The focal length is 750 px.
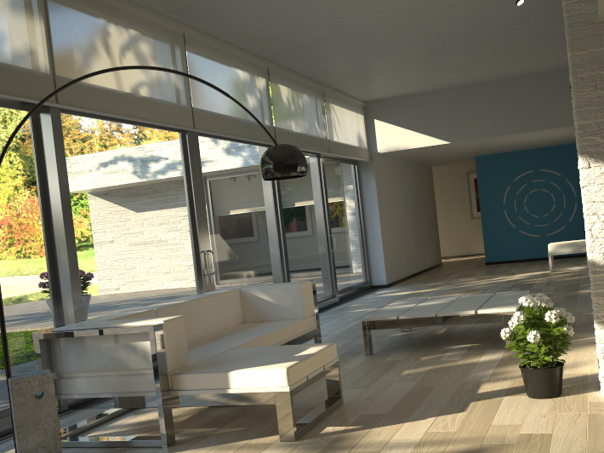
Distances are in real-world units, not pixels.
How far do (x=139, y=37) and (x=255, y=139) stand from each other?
7.15 feet

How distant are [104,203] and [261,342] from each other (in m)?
1.66

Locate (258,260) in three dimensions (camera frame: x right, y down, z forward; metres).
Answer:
(-0.47, 0.36, 8.13)

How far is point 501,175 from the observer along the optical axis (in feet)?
49.0

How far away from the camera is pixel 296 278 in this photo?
9313mm

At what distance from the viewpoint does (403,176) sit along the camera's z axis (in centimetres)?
1415

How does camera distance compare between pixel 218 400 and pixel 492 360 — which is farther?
pixel 492 360

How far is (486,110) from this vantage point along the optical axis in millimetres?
11640

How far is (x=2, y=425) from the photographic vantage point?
4.61m

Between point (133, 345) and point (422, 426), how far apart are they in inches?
62.6

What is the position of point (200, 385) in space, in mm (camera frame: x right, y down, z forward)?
(-532, 831, 3944)

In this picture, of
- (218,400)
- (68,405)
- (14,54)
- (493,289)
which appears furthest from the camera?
(493,289)

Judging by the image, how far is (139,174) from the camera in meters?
6.21

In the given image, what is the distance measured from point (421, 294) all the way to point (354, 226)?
1.90 meters

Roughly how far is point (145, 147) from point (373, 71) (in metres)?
4.51

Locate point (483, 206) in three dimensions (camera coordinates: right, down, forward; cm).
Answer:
(365, -40, 1507)

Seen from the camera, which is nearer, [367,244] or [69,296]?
[69,296]

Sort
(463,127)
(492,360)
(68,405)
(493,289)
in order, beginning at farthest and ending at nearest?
(463,127) → (493,289) → (492,360) → (68,405)

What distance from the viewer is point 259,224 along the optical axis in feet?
27.1

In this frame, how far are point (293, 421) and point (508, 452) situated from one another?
109cm

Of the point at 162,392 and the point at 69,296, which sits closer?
the point at 162,392

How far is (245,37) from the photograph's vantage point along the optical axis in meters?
7.65

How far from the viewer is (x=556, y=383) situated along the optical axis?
158 inches
